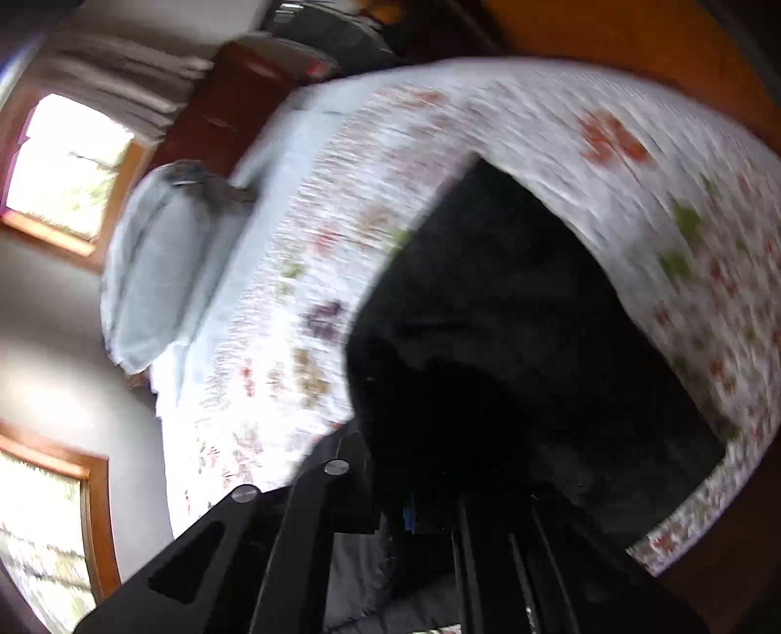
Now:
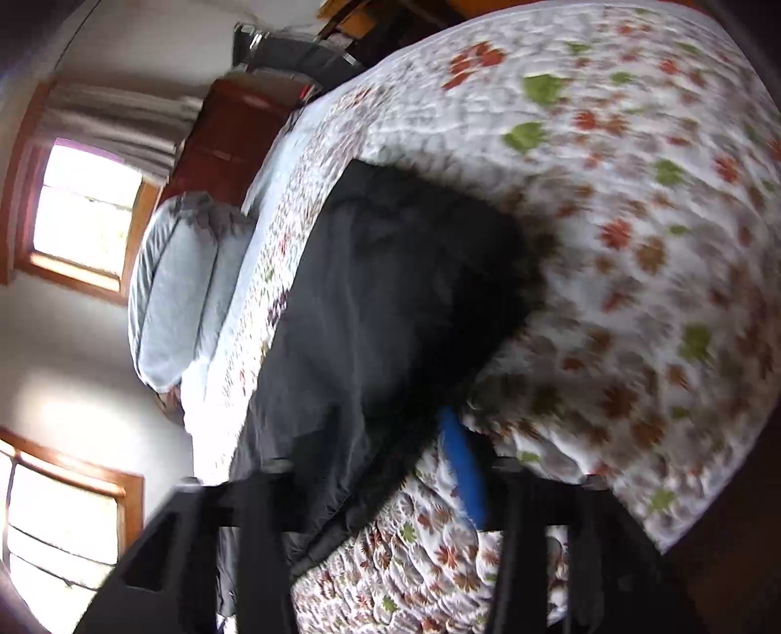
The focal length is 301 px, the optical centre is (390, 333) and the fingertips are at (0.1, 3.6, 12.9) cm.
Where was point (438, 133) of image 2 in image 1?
[590, 214]
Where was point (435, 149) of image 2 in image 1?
[591, 234]
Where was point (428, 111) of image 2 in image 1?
[569, 176]
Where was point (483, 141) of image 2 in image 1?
[644, 255]
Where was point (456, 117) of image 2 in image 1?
[608, 205]
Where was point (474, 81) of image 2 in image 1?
[617, 167]
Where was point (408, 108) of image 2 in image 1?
[536, 155]
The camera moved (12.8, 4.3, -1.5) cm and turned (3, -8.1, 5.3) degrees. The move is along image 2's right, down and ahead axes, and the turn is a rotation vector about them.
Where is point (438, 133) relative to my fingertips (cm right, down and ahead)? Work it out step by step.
In image 1: (590, 214)
Lens distortion: too large to triangulate
Depth ≈ 17.3 cm
Right of the camera ≈ 3.3 cm
Down from the camera ≈ -13.8 cm
Offset = (right, down, depth) - fingertips = (3.3, -13.8, 17.3) - (0.1, 3.6, 12.9) = (3.2, -17.4, 4.4) cm
If I closed now, would that point be between the fingertips? no
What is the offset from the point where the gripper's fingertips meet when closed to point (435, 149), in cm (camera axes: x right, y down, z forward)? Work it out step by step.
In image 1: (591, 234)
Lens distortion: too large to triangulate
Depth ≈ 17.2 cm
Right of the camera ≈ 3.0 cm
Down from the camera ≈ -12.3 cm
Offset = (right, down, depth) - fingertips = (3.0, -12.3, 17.2) - (0.1, 3.6, 12.9) = (2.9, -15.9, 4.3) cm
If I closed now, would that point be between the fingertips? no
